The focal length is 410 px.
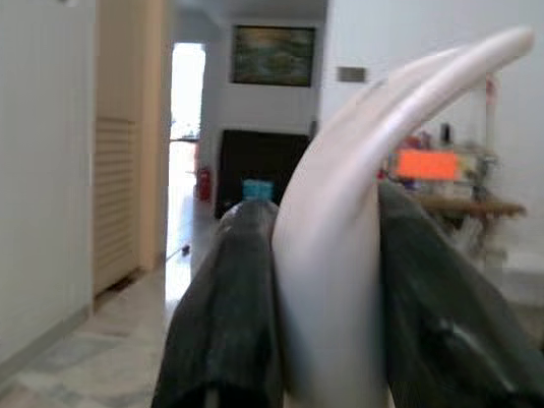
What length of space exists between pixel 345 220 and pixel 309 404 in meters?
0.03

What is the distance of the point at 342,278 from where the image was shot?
65mm

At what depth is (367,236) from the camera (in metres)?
0.07

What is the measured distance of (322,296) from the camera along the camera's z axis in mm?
65

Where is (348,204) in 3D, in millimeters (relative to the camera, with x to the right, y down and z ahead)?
(11, 0, 63)

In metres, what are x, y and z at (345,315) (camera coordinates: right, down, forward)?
(0.012, 0.018, 0.066)

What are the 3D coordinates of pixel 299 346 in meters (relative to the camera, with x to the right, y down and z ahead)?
(0.004, 0.023, 0.068)

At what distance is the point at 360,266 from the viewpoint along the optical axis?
0.213ft

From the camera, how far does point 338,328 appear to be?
0.07 metres

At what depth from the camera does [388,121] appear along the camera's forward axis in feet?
0.21

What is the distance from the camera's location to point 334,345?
0.220 ft

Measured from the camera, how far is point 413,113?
0.207 ft

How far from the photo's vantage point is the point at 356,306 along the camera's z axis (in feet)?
0.22

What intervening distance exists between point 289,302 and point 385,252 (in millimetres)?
17

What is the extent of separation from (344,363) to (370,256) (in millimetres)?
18
